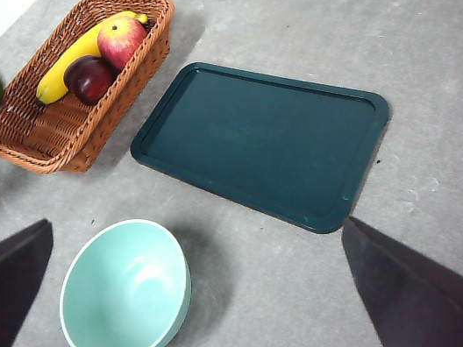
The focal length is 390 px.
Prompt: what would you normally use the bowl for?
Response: It's normally used for holding or serving food.

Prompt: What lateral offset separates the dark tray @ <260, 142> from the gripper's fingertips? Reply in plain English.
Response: Roughly 70 millimetres right for the dark tray @ <260, 142>.

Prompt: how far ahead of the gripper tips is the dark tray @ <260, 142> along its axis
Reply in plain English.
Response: That'd be 299 millimetres.

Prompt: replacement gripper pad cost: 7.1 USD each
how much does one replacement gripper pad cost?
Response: One replacement gripper pad costs 7.1 USD.

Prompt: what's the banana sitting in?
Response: a brown wicker basket

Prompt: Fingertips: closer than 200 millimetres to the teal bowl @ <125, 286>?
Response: Nope

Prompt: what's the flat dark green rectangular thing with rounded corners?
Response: It's a tray.

